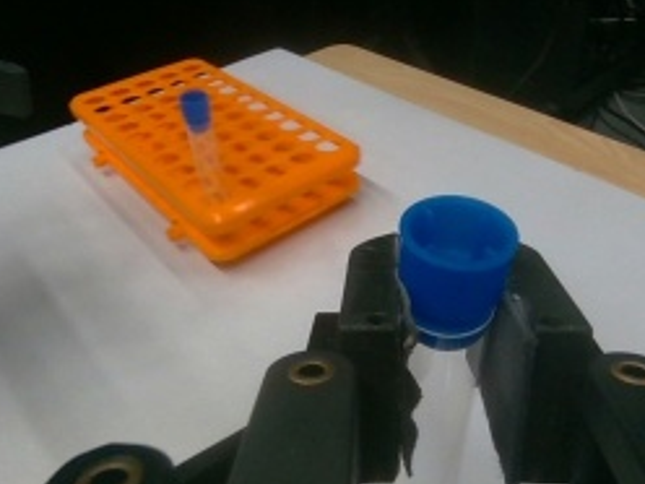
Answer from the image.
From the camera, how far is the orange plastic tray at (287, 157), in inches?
15.1 in
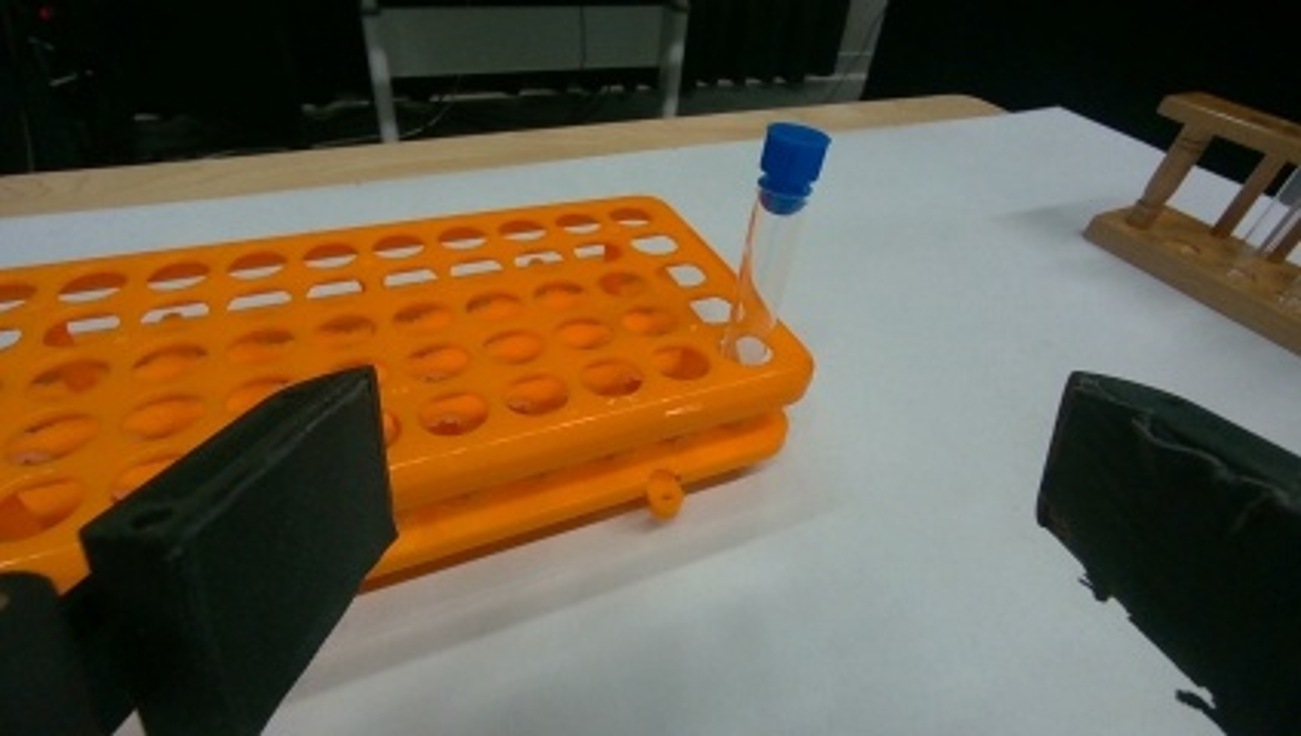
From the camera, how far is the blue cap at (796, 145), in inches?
6.5 in
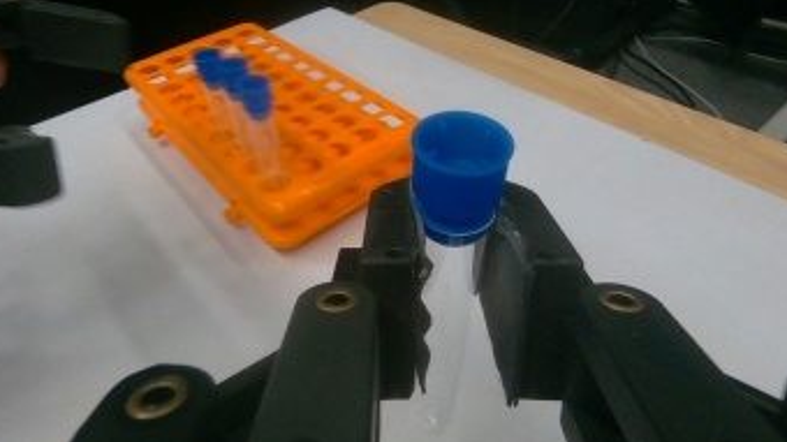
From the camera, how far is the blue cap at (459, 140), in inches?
2.8 in
